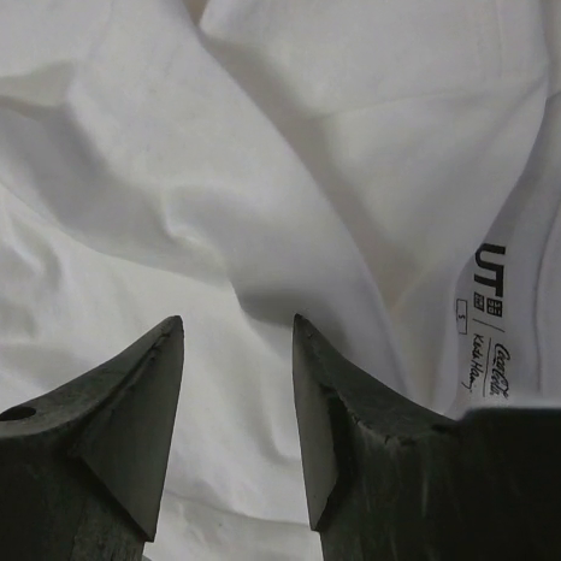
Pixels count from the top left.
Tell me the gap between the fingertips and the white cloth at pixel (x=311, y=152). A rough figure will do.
Approximately 61 mm
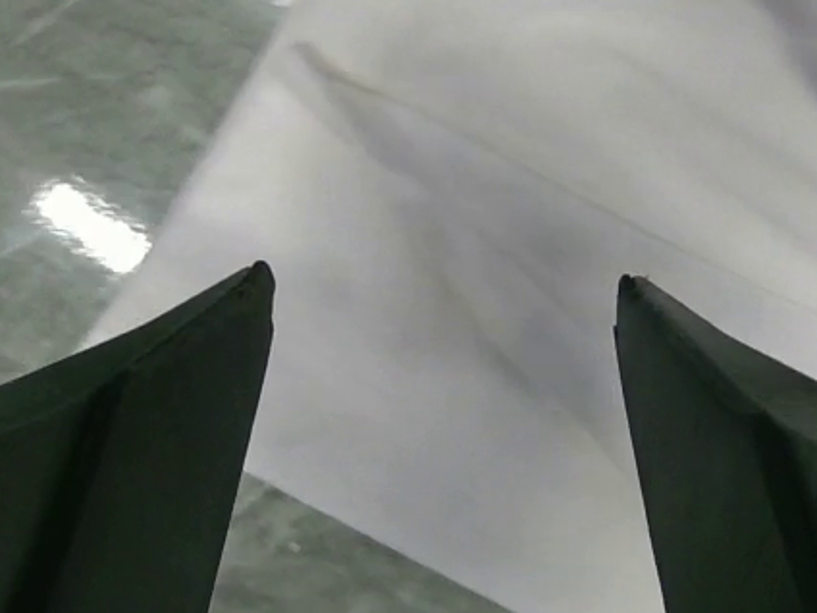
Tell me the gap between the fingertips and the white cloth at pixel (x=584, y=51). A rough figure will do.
Approximately 114 mm
